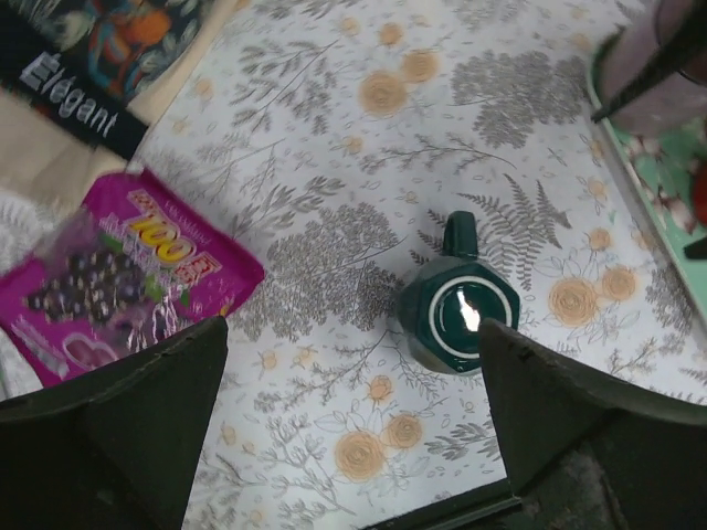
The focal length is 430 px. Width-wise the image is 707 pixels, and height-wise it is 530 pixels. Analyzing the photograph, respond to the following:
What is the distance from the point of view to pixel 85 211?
0.30m

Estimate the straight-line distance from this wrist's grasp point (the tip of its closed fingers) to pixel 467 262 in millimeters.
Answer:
130

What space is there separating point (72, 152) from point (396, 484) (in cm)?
36.0

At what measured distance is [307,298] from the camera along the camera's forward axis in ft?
1.17

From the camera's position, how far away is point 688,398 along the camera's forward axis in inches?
13.58

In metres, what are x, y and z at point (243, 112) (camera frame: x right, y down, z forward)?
(-0.097, -0.136, 0.372)

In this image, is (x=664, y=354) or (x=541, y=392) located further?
(x=664, y=354)

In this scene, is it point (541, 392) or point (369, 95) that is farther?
point (369, 95)

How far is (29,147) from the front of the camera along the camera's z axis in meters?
0.29

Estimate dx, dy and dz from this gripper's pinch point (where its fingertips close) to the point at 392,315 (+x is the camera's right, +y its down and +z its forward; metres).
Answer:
(0.033, 0.019, 0.206)

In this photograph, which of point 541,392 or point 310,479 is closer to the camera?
point 541,392

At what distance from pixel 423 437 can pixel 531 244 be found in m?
0.18

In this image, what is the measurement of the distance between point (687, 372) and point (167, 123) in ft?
1.59

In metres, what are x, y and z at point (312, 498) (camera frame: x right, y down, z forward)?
(-0.035, 0.185, 0.344)

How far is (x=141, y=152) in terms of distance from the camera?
371 millimetres

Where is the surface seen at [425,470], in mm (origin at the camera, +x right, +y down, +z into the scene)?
(57, 162, 344)

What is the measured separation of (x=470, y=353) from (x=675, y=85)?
0.743 feet

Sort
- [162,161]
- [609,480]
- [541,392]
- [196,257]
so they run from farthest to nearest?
[162,161]
[196,257]
[541,392]
[609,480]

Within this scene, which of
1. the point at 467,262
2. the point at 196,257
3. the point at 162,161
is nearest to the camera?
the point at 467,262

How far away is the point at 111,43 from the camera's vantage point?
0.979 ft

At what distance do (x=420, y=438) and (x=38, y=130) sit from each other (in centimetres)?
35.6

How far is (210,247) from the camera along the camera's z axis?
12.32 inches

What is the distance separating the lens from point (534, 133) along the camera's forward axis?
1.200 ft

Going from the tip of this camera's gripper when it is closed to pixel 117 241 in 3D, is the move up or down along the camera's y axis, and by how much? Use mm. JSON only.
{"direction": "up", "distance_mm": 38}

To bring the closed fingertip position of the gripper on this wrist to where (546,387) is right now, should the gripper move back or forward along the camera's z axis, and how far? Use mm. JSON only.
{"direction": "back", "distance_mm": 55}

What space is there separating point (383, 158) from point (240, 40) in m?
0.17

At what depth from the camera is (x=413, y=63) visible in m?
0.37
